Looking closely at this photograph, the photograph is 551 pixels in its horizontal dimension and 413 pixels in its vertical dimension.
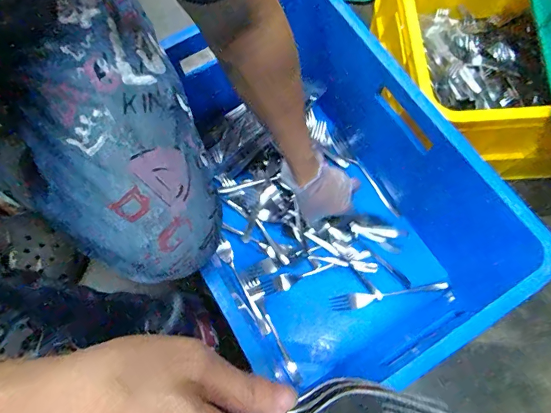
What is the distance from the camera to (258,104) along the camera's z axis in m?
0.449

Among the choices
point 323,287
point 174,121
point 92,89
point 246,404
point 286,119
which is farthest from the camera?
point 323,287

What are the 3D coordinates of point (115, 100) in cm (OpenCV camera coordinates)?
(-13.4, -8.9, 32.9)

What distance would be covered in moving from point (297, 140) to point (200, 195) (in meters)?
0.175

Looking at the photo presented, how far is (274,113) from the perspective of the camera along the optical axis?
0.457 meters

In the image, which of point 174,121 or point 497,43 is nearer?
point 174,121

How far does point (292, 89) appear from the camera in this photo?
1.425 feet

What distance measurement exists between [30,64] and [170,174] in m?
0.149

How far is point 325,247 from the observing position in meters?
0.674

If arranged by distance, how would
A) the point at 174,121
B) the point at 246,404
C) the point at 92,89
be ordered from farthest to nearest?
1. the point at 174,121
2. the point at 92,89
3. the point at 246,404

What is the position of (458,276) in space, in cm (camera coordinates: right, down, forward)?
(29.7, 11.4, 64.1)

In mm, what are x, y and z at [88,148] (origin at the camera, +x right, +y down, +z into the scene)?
(-153, -47, 323)

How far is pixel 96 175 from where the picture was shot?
0.325 meters

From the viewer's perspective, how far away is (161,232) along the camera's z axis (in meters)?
0.330

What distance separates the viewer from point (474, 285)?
615 mm

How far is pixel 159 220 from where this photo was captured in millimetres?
330

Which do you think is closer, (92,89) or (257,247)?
(92,89)

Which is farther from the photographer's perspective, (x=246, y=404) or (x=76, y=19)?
(x=76, y=19)

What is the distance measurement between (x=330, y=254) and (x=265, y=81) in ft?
1.128

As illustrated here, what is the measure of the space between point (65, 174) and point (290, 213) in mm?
406

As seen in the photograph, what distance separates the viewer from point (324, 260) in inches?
26.42

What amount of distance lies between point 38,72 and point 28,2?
58mm

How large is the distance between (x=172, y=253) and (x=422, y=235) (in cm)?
48.4
